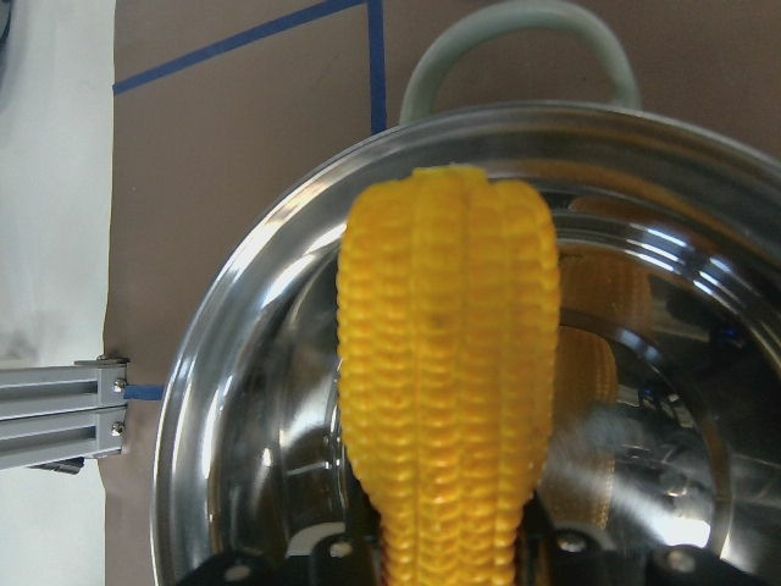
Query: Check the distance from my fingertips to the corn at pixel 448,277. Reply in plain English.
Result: About 0.082 m from the corn at pixel 448,277.
